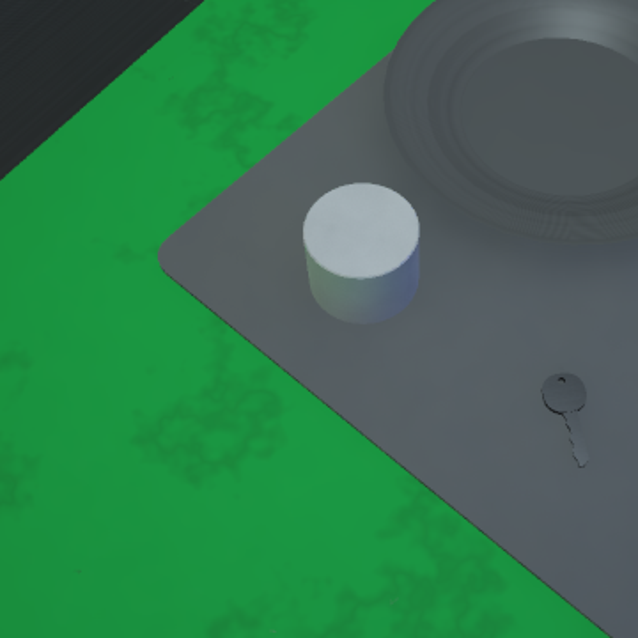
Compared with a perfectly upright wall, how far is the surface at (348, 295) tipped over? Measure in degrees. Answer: 0
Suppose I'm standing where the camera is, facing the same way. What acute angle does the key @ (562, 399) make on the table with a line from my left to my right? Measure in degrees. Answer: 84
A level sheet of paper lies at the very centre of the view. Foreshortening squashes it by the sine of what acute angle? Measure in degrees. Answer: 59
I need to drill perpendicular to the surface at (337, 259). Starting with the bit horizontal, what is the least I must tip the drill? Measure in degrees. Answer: 90
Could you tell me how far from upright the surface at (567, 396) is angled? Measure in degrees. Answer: 90
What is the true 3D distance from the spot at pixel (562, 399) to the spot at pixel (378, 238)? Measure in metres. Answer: 0.123
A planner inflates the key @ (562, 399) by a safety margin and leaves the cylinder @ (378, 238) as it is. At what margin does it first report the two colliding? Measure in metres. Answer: 0.084
